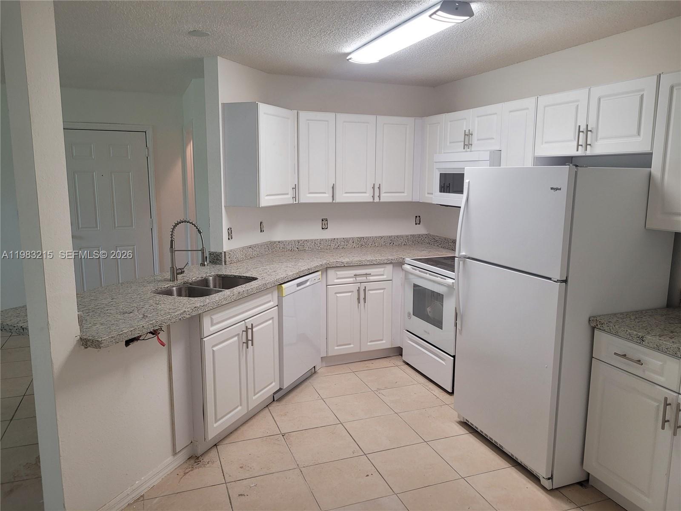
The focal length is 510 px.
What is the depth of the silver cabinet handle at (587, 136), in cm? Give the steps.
Edges: (588, 124), (585, 151)
Real size ≈ 15.4 cm
Apparent size = √((588 − 585)² + (151 − 124)²) = 27 px
Distance from the camera = focal length × real size / apparent size = 510 × 15.4 / 27 = 290.9 cm
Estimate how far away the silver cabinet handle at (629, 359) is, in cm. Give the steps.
Edges: (614, 352), (643, 364)
Real size ≈ 14.6 cm
Apparent size = √((643 − 614)² + (364 − 352)²) = 31 px
Distance from the camera = focal length × real size / apparent size = 510 × 14.6 / 31 = 240.2 cm
